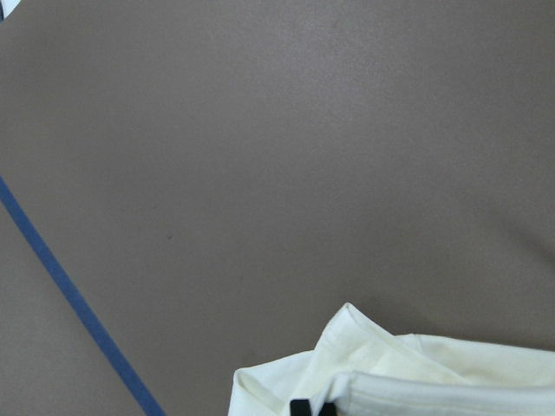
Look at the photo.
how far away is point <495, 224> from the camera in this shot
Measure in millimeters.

Roughly 192 mm

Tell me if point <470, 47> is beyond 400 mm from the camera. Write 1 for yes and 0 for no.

0

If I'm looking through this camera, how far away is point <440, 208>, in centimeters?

Roughly 20.0 cm

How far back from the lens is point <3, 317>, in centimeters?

Roughly 27.1 cm

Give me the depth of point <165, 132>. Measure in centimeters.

Roughly 24.9 cm

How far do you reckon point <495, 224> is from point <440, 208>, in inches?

Roughly 1.0 in

